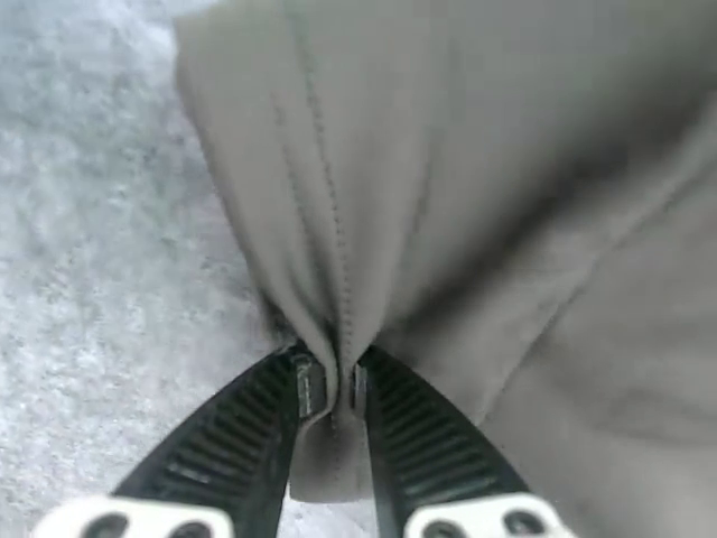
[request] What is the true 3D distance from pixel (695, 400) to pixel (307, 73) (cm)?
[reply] 12.4
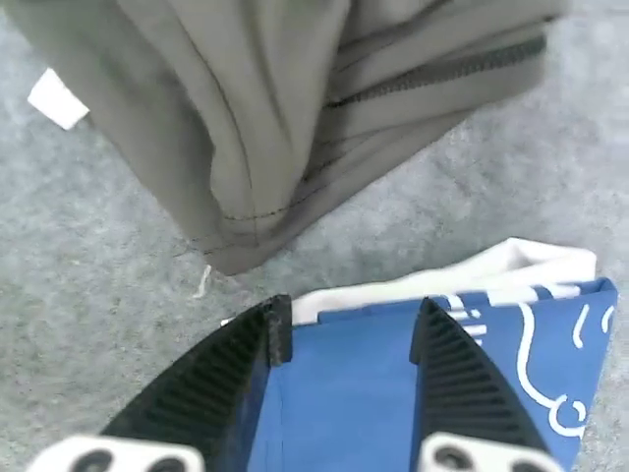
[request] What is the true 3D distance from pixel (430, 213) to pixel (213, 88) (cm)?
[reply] 10.4
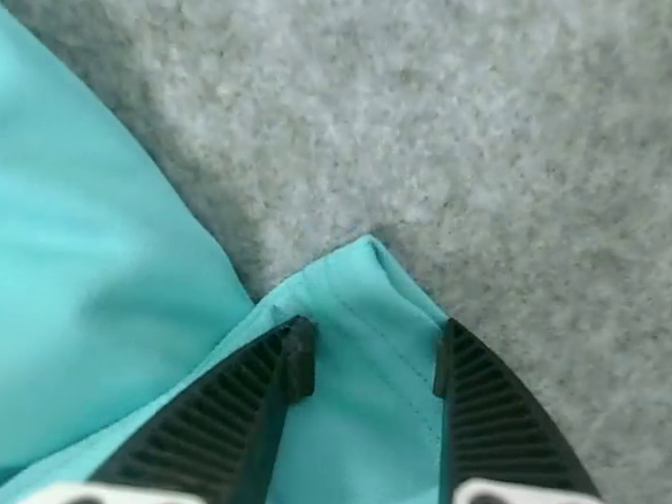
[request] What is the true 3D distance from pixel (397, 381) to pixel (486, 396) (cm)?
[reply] 2.6
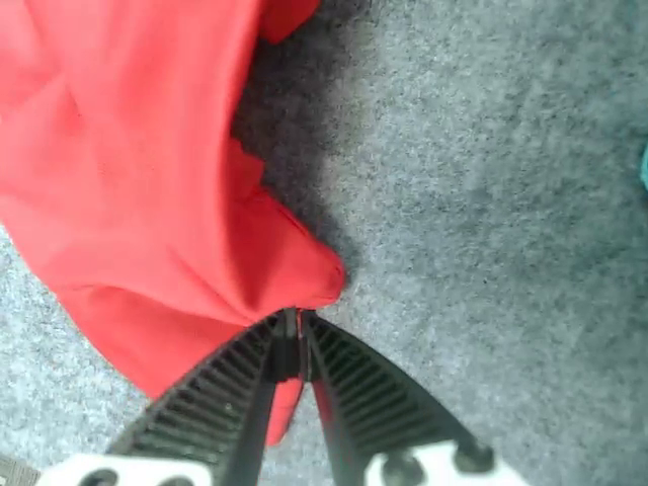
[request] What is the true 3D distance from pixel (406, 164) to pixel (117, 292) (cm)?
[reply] 12.3
